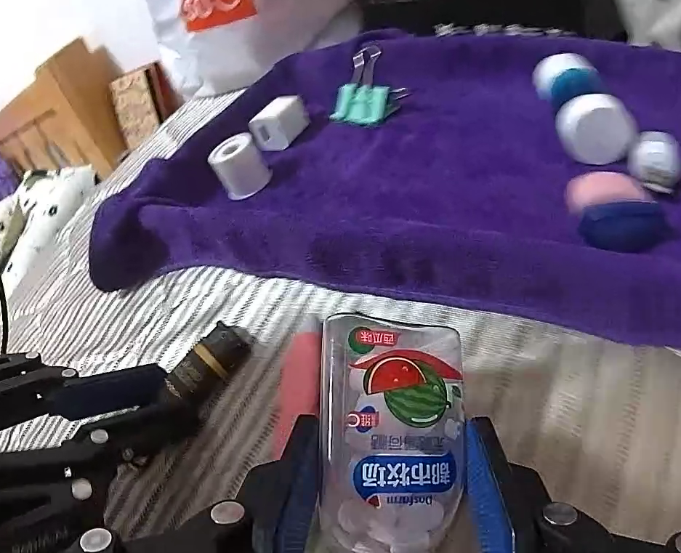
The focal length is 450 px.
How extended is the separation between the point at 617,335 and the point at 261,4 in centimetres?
37.6

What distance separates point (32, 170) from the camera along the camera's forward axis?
129.5cm

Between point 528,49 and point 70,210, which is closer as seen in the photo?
point 528,49

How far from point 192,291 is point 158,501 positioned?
0.117 meters

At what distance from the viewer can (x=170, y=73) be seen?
1.548 feet

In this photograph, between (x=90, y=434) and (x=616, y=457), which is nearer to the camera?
(x=616, y=457)

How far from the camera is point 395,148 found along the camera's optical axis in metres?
0.261

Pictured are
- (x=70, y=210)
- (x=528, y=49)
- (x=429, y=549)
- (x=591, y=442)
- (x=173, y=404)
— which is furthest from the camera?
(x=70, y=210)

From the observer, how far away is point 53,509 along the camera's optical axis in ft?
0.333

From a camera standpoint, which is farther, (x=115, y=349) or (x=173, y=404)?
(x=115, y=349)

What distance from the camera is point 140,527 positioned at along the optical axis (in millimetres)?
151

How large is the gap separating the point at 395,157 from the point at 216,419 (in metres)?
0.171

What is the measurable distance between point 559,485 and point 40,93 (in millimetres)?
1109

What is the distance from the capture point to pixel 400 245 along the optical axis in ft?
0.531

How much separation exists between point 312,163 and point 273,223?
0.100 m

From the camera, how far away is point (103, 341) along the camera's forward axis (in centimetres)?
24.3

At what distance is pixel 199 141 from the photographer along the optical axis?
29.6cm

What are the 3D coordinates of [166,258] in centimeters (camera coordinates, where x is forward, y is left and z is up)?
(26.0, 10.6, 1.2)

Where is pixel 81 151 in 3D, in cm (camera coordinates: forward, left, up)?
(87.2, 59.4, 29.2)

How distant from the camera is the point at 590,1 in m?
0.266

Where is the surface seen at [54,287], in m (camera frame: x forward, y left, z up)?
(0.318, 0.239, -0.003)

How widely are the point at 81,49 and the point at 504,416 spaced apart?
3.153 ft

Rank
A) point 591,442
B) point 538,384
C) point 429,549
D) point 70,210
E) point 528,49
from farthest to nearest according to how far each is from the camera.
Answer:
point 70,210, point 528,49, point 538,384, point 591,442, point 429,549
